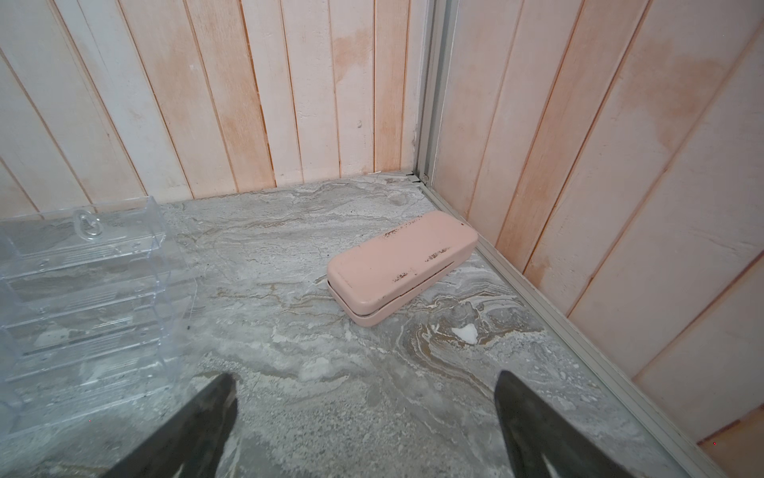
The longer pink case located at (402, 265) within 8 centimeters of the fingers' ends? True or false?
False
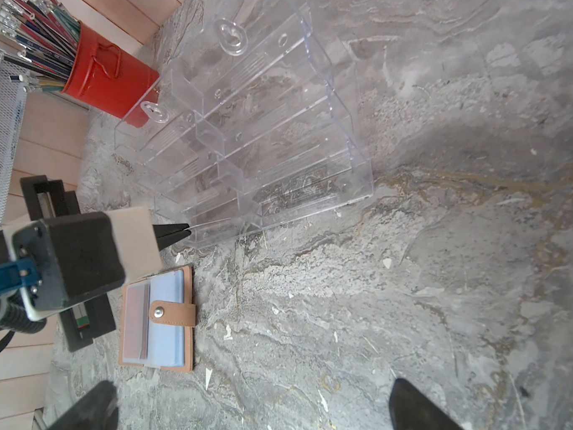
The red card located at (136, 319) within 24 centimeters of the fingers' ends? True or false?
False
